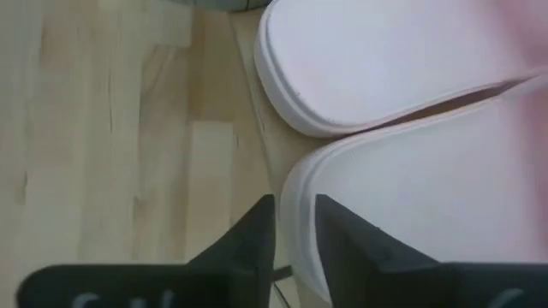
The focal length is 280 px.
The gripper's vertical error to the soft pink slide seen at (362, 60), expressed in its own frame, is 0.05 m up.
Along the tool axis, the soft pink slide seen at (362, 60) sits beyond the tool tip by 0.04 m.
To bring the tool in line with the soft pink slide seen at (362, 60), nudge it right.
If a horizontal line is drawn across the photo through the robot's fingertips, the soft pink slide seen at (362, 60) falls above it.
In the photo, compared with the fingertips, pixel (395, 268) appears lower.
